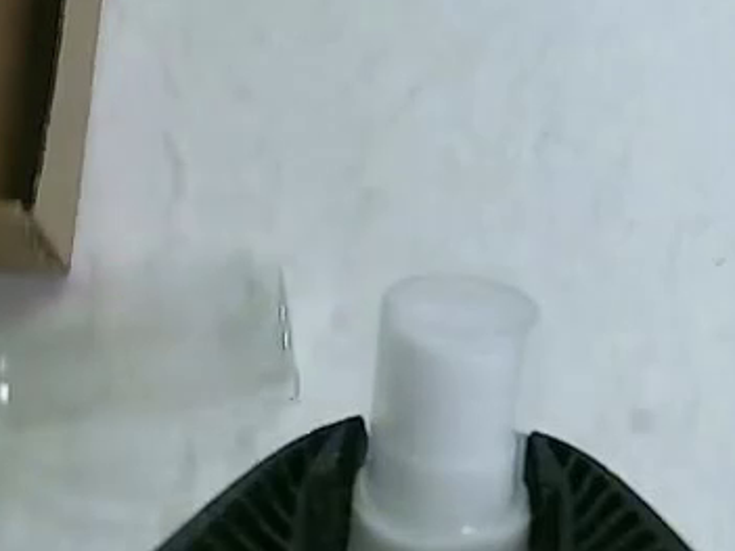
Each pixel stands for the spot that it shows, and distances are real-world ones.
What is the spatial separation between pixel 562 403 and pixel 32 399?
16.8 cm

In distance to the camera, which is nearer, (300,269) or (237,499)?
(237,499)

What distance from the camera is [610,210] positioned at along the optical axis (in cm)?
33.6

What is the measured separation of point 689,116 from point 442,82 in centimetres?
9.5

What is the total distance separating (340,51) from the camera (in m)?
0.34

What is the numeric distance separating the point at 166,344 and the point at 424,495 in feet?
0.65

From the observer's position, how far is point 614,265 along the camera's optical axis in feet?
1.08

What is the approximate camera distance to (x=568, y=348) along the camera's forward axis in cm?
31.9

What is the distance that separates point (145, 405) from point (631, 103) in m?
0.20

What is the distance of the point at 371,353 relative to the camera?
0.31 metres

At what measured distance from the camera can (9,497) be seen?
0.959 ft

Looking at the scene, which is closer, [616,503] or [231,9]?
[616,503]

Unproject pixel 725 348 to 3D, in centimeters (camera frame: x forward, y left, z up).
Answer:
(32.4, -12.7, -2.6)

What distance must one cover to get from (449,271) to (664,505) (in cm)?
10.8

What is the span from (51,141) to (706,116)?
0.23 metres

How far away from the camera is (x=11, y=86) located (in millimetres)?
328

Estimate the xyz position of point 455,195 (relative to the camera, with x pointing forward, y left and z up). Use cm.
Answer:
(33.3, -3.1, 2.8)

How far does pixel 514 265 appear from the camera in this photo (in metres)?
0.33

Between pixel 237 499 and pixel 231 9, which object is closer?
pixel 237 499

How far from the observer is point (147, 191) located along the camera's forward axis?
323 mm

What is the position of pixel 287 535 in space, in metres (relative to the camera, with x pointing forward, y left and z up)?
(0.112, 0.009, -0.031)
